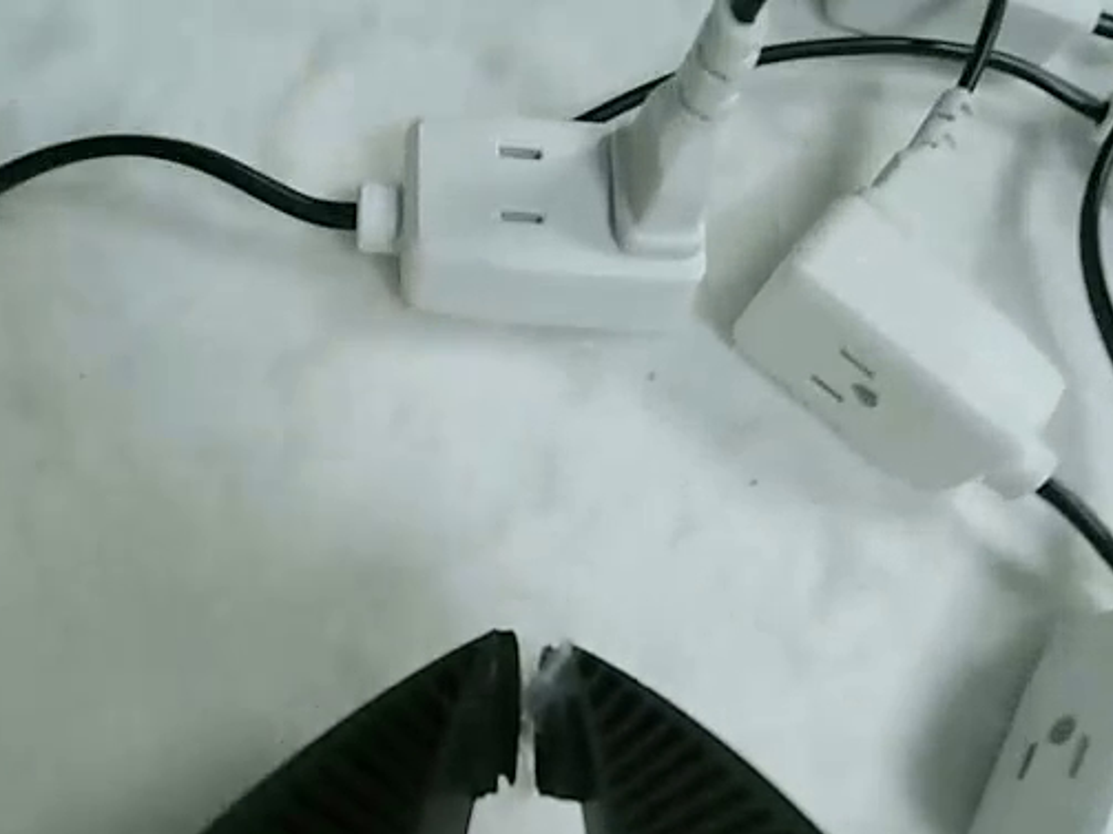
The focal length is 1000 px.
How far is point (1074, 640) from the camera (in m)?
0.170
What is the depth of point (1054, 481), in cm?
17.3
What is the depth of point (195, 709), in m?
0.149
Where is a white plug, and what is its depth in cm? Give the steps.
Position in the image: (864, 326)
Opposite edges: (834, 206), (1060, 397)
Span in pixels = √((1060 − 834)² + (397 − 206)²) = 296 px
Actual span ≈ 4.7 cm
Distance = focal length × actual span / span in pixels = 1000 × 4.7 / 296 = 15.9 cm
